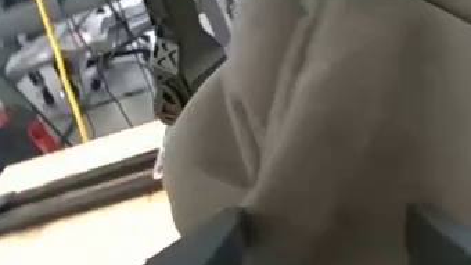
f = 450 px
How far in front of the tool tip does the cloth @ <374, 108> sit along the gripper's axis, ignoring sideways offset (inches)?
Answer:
0.6 in.
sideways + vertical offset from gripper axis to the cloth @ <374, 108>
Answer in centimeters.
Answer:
1.1 cm to the right / 2.5 cm up.
